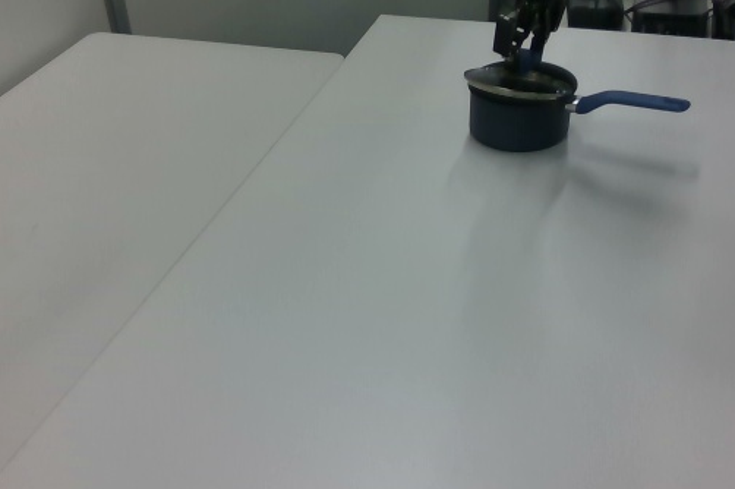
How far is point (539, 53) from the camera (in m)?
1.413
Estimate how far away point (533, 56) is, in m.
1.424
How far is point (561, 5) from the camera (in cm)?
137.3
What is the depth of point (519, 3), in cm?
131.4
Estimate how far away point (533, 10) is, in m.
1.329
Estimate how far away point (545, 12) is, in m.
1.341
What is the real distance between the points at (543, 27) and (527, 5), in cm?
7.1
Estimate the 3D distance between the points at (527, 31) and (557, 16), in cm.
8.1
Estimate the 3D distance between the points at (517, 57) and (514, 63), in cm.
1.1
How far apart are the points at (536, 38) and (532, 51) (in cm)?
2.5
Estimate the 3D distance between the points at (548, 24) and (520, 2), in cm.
8.0
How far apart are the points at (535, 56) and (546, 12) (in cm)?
9.4
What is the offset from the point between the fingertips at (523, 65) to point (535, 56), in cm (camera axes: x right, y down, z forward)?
2.1, -1.7, 1.2
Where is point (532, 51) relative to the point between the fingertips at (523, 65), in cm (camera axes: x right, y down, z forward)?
1.7, -2.4, 1.2
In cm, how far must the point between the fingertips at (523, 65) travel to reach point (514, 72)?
3.8
